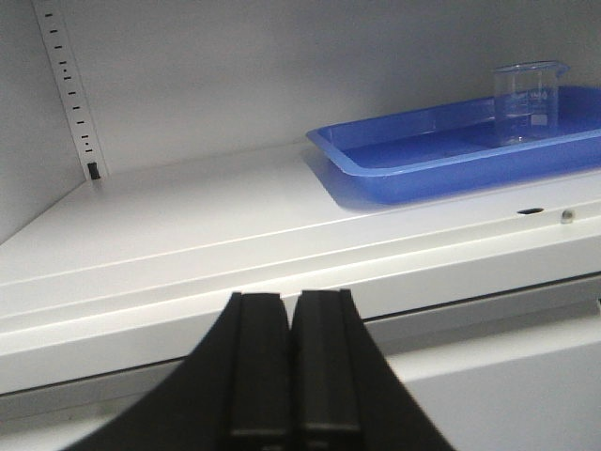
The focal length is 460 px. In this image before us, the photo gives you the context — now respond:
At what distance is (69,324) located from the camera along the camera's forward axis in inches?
10.09

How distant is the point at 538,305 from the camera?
267 mm

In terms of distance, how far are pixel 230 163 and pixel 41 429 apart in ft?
1.25

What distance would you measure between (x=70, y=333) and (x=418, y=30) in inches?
23.04

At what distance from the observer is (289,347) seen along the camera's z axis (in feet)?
0.30

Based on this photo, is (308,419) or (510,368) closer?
(308,419)

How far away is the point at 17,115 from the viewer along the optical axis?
0.48m

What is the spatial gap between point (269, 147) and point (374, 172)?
35.6 centimetres

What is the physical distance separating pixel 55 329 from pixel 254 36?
47.7cm

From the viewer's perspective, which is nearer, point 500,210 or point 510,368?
point 510,368

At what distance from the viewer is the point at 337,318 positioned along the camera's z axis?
3.86 inches

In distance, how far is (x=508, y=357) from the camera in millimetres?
270

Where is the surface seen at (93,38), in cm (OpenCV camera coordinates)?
(-25.1, -21.2, 59.7)

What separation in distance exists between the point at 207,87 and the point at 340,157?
31.5 centimetres

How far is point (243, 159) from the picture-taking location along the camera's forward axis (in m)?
0.61

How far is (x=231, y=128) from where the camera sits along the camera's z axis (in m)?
0.65

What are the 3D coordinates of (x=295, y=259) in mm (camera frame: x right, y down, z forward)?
(3, 32, 274)

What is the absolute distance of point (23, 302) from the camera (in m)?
0.28

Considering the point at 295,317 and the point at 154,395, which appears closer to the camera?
the point at 154,395

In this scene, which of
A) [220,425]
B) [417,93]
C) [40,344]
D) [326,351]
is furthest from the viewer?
[417,93]

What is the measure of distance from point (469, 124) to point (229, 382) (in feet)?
1.79

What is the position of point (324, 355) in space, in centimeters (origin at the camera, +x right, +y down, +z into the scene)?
(0.6, 2.8, 8.6)

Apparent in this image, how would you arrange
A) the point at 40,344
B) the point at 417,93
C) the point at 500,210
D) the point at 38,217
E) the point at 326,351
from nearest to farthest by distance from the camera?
the point at 326,351, the point at 40,344, the point at 500,210, the point at 38,217, the point at 417,93
